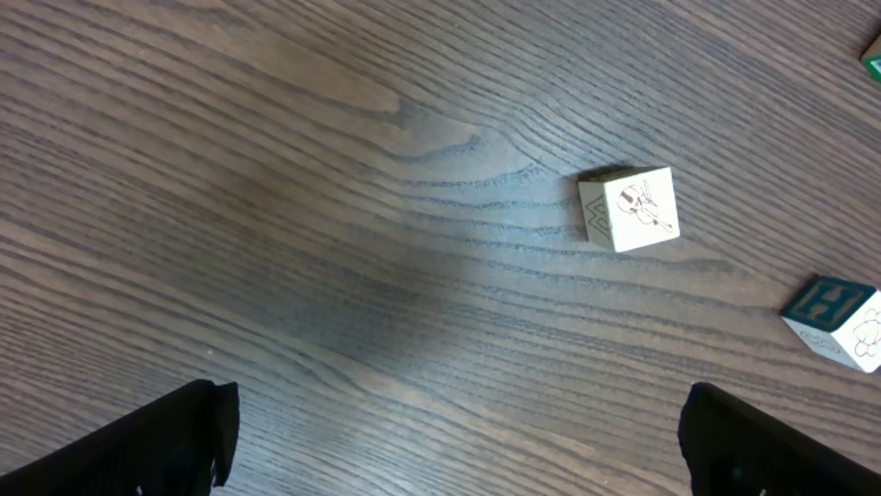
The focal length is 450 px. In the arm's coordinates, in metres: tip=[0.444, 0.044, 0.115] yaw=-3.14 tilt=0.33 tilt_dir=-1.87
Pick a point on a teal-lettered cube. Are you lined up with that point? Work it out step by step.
Teal-lettered cube: at (830, 314)
Spot straight below the gripper: (414, 284)
Error right in the picture ≈ 0.201 m
Error up in the picture ≈ -0.012 m
Picture right, in the arm's axes = (cos(yaw), sin(yaw)) = (cos(-3.14), sin(-3.14)) = (-1.000, -0.002)
Picture up, in the arm's axes = (-sin(yaw), cos(yaw)) = (0.002, -1.000)
Move = error right * picture right + error up * picture up = 0.201 * (-1.000, -0.002) + (-0.012) * (0.002, -1.000) = (-0.201, 0.012) m
New position = tip + move = (0.444, 0.044) + (-0.201, 0.012) = (0.243, 0.056) m
Distance to move = sqrt((-0.201)^2 + 0.012^2) = 0.201 m
Lined up (within 0.02 m)? 0.201 >= 0.02, so no
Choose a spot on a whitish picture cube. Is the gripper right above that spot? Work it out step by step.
Whitish picture cube: at (628, 199)
Spot straight below the gripper: (414, 284)
Error right in the picture ≈ 0.088 m
Error up in the picture ≈ 0.043 m
Picture right, in the arm's axes = (cos(yaw), sin(yaw)) = (cos(-3.14), sin(-3.14)) = (-1.000, -0.002)
Picture up, in the arm's axes = (-sin(yaw), cos(yaw)) = (0.002, -1.000)
Move = error right * picture right + error up * picture up = 0.088 * (-1.000, -0.002) + 0.043 * (0.002, -1.000) = (-0.088, -0.043) m
New position = tip + move = (0.444, 0.044) + (-0.088, -0.043) = (0.356, 0.001) m
Distance to move = sqrt((-0.088)^2 + (-0.043)^2) = 0.098 m
Lined up (within 0.02 m)? 0.098 >= 0.02, so no
